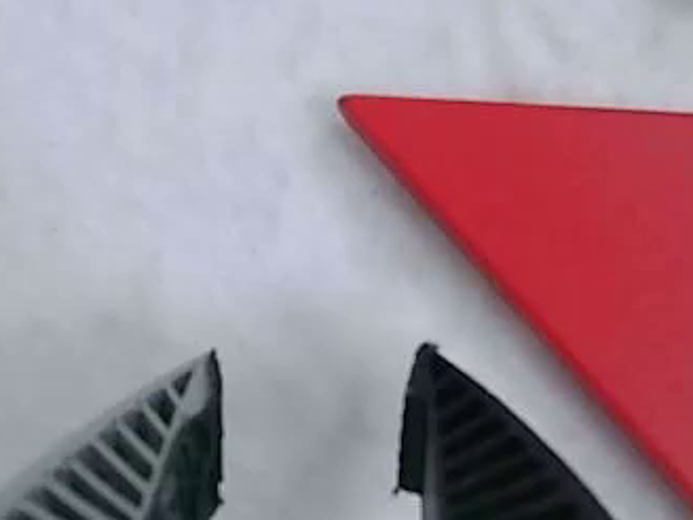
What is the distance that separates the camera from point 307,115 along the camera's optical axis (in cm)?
13.9

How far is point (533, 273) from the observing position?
0.425ft

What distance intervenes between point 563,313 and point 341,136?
0.04 metres

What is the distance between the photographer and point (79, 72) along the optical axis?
14.4cm

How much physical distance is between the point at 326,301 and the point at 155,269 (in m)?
0.03

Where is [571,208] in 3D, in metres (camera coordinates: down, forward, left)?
(-0.007, 0.130, -0.030)

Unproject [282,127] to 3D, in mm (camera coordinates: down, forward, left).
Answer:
(-19, 139, 9)

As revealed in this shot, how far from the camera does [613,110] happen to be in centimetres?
13.1

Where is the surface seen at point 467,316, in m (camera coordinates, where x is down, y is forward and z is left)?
(0.008, 0.134, -0.017)

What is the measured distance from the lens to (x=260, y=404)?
5.33 inches

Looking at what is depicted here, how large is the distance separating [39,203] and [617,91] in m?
0.09

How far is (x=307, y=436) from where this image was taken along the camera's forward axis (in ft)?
0.44

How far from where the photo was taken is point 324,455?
0.13 meters

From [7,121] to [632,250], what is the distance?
0.306ft

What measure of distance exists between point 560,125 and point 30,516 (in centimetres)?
8.4

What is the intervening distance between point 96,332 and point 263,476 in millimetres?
32

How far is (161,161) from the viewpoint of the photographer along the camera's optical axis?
141 millimetres

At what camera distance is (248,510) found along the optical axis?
0.13 metres
